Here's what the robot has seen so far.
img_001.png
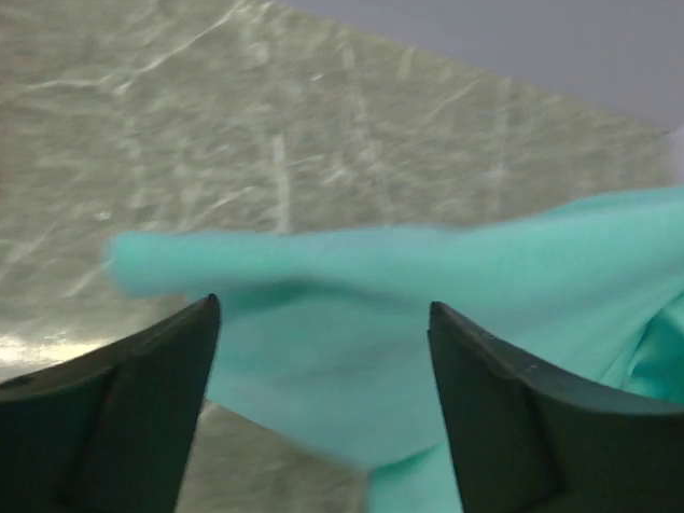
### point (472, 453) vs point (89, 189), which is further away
Point (89, 189).

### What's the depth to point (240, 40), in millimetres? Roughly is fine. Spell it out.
Four hundred twenty-seven millimetres.

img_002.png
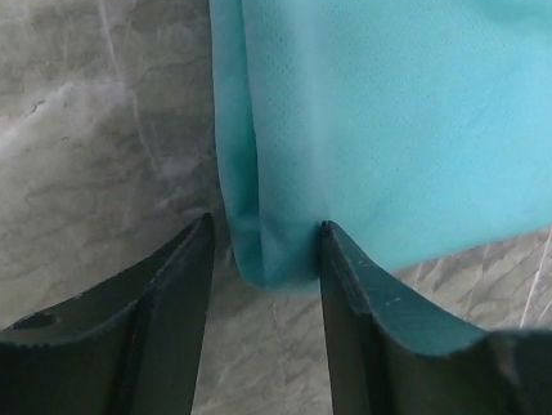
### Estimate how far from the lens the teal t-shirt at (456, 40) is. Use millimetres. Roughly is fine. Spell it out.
One hundred sixty-one millimetres.

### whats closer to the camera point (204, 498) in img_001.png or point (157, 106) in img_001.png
Point (204, 498) in img_001.png.

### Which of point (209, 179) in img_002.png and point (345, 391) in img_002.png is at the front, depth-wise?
Point (345, 391) in img_002.png.

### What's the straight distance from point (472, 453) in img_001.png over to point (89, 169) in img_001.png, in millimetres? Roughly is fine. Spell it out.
Three hundred forty-nine millimetres.

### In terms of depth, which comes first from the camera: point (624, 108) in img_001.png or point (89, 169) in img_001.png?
Point (89, 169) in img_001.png.

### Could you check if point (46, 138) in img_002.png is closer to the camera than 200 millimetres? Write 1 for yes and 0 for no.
1

